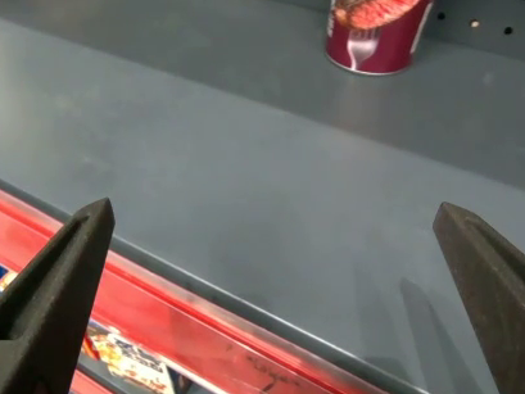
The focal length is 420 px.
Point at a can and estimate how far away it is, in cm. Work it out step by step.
Pixel: (375, 22)
Endpoints: (327, 35), (420, 35)
Span in the image = 420 − 327 = 93 px
Real span ≈ 7.3 cm
Distance = focal length × real span ÷ span in the image = 420 × 7.3 ÷ 93 = 33.0 cm
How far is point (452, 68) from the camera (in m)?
0.327
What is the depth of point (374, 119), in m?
0.286
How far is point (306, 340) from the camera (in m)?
0.192
